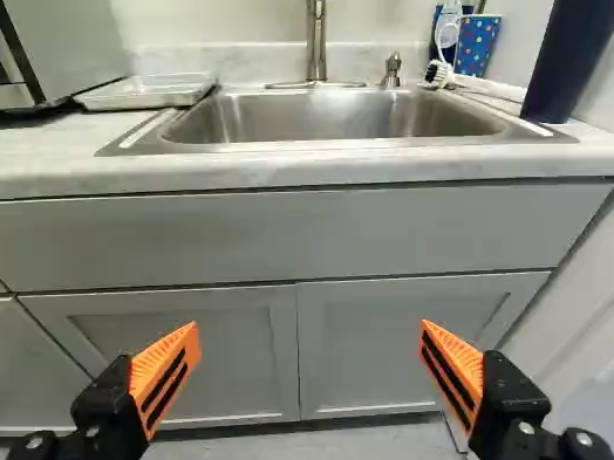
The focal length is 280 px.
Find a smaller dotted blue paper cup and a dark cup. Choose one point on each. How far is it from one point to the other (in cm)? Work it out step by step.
Smaller dotted blue paper cup: pixel (478, 29), depth ≈ 61.1 cm
Dark cup: pixel (585, 14), depth ≈ 34.8 cm
Offset across the image ≈ 19.5 cm
Depth offset = 61.1 - 34.8 = 26.3 cm
Distance = √(offset across the image² + depth offset²) = √(19.5² + 26.3²) = 32.7 cm
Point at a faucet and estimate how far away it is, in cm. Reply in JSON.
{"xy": [314, 62], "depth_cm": 67.8}
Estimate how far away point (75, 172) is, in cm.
32.8
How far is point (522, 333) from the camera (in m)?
0.569
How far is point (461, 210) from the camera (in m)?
0.393
